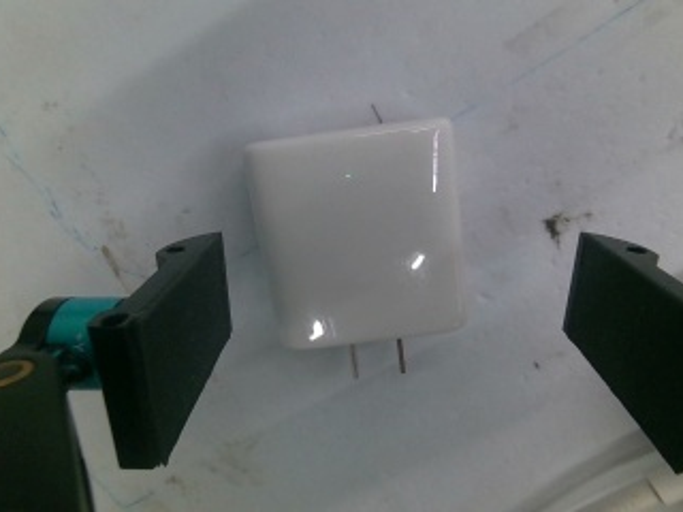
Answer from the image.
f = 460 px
Operator: Give the pixel coordinates of the white plug.
Robot: [359, 229]
Operator: the depth at the surface at [425, 395]? (in cm)
Robot: 14.1 cm.
Operator: Find the distance between the surface at [186, 30] and the camera. (in cm)
Robot: That's 11.7 cm.
